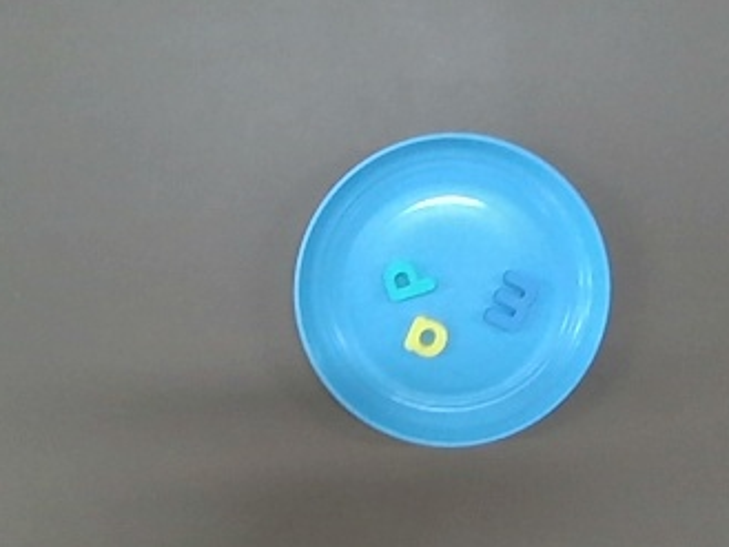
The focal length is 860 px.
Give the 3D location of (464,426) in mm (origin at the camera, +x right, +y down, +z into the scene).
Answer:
(64, 99, 549)

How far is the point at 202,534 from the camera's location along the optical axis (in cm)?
57.5

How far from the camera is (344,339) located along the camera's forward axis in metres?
0.550

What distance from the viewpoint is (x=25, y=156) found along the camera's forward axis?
0.553 metres

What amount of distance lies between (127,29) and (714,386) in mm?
445

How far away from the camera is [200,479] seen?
0.572 m

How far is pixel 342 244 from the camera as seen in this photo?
54.4 cm

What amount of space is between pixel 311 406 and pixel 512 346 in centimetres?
13.8

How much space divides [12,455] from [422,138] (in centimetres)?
34.1

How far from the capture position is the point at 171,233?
1.829ft

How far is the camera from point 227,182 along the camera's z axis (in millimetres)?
554

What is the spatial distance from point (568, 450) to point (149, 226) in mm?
313

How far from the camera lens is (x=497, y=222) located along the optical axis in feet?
1.800

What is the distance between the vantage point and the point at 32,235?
558 mm

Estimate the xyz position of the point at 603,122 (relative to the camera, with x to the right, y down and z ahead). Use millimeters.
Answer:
(153, -96, 549)

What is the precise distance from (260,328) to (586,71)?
0.871 ft

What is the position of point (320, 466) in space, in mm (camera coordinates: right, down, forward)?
(-29, 129, 571)

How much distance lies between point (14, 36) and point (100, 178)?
10.1cm
